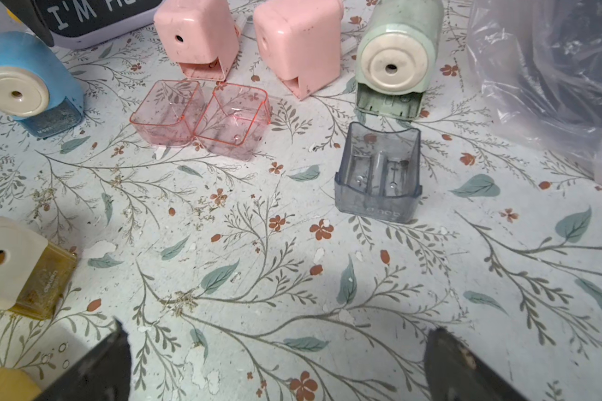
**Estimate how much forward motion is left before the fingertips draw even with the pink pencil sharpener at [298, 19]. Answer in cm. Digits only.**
22

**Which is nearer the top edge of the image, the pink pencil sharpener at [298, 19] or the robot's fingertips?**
The pink pencil sharpener at [298, 19].

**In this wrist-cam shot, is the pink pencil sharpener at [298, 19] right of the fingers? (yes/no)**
Yes.

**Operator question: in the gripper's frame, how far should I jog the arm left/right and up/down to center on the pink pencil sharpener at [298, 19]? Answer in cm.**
1 to the right and 8 up

